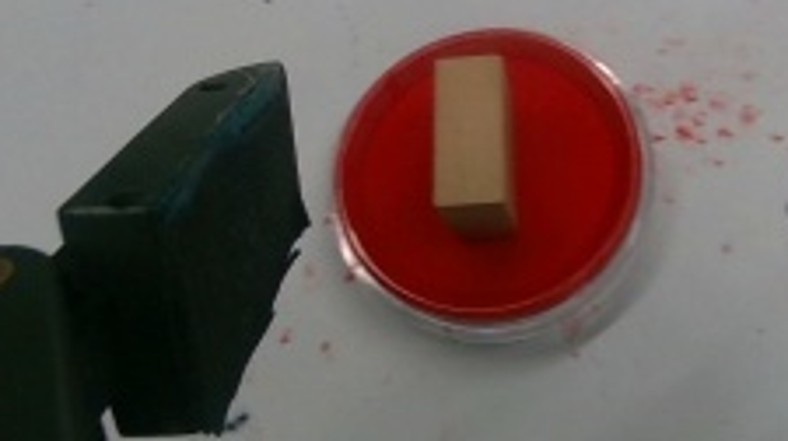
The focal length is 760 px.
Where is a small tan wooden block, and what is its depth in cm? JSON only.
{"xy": [471, 145], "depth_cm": 16.2}
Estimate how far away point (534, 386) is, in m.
0.178
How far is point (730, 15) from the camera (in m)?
0.209
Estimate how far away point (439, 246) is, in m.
0.181
